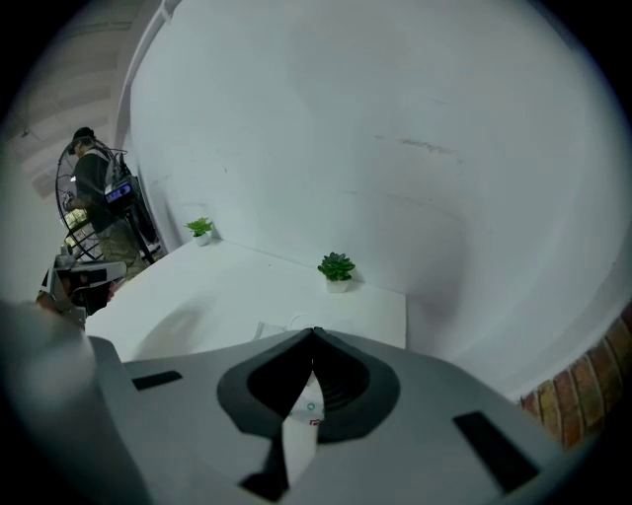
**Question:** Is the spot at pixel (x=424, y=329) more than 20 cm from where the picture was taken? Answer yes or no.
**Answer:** yes

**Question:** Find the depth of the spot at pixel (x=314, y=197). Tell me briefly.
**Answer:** Depth: 29.3 cm.

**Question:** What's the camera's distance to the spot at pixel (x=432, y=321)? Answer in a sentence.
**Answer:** The spot at pixel (x=432, y=321) sits about 31.7 cm away.

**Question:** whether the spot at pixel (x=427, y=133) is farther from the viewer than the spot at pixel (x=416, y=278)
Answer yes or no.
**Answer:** no

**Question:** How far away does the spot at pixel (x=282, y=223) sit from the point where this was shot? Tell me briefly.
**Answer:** Roughly 35.9 cm.

